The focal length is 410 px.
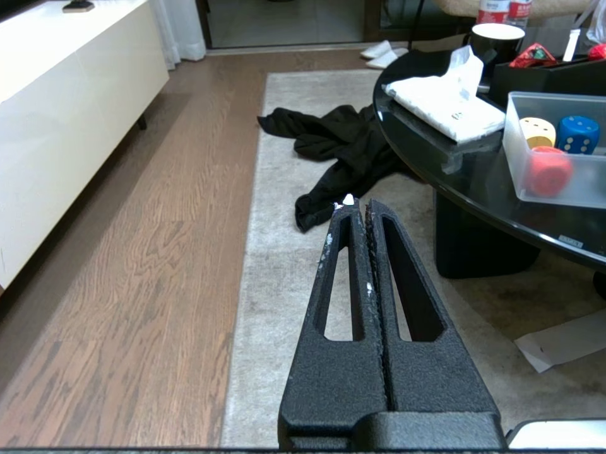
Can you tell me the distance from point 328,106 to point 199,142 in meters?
0.543

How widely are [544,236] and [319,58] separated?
1906 mm

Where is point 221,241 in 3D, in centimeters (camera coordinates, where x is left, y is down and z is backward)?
(21.5, 3.9, -111.2)

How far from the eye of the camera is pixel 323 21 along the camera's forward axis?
2.477 m

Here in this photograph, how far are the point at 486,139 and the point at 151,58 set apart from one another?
1340 mm

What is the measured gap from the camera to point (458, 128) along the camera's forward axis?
0.615 m

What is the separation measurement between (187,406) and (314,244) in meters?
0.482

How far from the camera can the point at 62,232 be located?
1.176 metres

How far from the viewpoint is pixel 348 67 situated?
2.028 meters

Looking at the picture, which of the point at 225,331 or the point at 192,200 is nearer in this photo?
the point at 225,331

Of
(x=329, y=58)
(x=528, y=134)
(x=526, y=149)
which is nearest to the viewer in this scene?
(x=526, y=149)

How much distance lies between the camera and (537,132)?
1.778 feet

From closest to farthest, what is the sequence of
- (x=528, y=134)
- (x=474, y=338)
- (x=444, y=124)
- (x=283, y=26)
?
1. (x=528, y=134)
2. (x=444, y=124)
3. (x=474, y=338)
4. (x=283, y=26)

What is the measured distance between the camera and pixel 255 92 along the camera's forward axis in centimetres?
185.3

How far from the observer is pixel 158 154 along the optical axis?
1.473m

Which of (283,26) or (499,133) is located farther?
(283,26)

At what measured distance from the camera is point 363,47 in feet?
7.278

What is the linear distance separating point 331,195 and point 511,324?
0.571 metres

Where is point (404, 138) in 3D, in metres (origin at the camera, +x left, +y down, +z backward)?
(-0.160, -0.140, -0.646)

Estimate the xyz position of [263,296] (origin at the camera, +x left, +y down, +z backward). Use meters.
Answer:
(0.091, 0.160, -0.956)

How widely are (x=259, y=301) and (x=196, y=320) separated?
0.143 metres

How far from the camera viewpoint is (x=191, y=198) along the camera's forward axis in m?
1.265
